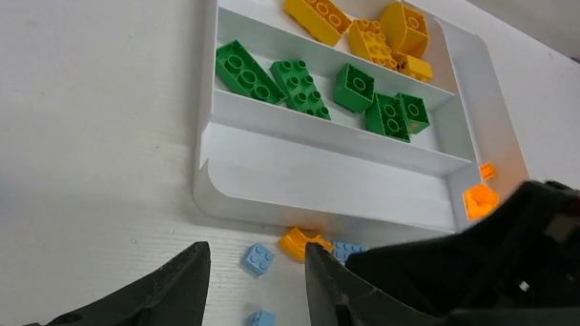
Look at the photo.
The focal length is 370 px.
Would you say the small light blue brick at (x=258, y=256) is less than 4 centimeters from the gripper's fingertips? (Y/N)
N
